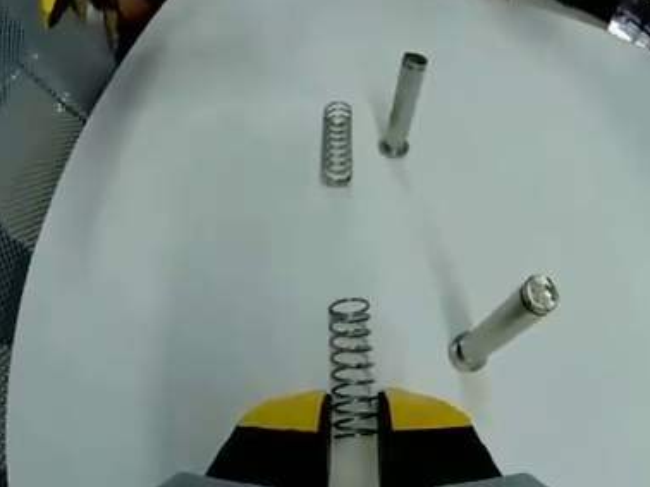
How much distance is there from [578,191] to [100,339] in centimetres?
27.0

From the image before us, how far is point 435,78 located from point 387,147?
9.8cm

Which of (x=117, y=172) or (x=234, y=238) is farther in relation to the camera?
(x=117, y=172)

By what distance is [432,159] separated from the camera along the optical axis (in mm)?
193

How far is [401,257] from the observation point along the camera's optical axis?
157 mm

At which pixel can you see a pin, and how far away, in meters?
[508, 320], 0.099 meters

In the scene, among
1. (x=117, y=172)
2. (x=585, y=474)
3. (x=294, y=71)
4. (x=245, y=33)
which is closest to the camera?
(x=585, y=474)

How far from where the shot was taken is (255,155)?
188 mm

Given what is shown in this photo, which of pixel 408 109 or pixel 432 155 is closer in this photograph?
pixel 408 109

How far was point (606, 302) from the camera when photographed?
0.145 meters

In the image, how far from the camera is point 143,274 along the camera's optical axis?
14.6 centimetres

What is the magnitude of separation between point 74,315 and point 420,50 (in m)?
0.305

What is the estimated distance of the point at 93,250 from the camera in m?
0.151

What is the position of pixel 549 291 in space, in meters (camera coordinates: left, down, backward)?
(-0.062, 0.014, -0.086)

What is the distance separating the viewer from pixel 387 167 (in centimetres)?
18.7

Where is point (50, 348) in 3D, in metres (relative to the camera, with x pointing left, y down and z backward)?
(0.122, 0.047, -0.122)

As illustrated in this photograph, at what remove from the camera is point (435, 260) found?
0.156 metres

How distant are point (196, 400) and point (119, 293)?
59mm
